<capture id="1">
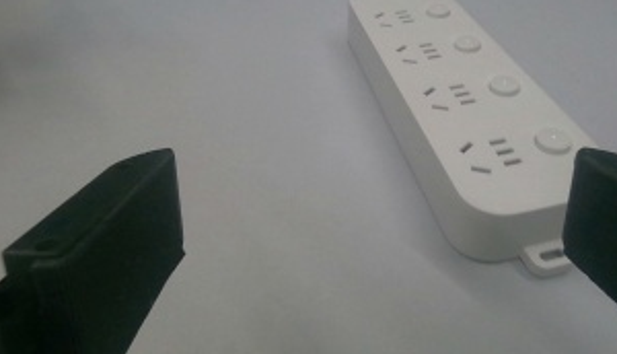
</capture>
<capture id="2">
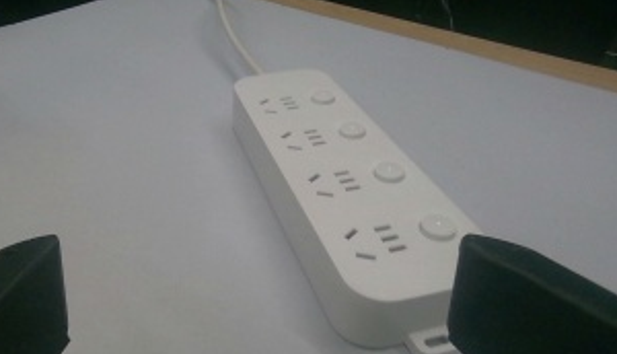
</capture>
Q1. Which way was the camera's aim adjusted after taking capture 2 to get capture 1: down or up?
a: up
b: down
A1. b: down

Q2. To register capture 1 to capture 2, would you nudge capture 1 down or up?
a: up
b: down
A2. b: down

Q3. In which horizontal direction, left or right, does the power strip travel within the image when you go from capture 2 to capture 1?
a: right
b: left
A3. a: right

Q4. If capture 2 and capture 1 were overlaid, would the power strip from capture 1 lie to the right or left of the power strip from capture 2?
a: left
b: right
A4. b: right

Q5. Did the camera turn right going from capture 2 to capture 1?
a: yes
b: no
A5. b: no

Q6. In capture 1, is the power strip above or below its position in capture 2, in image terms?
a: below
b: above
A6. b: above

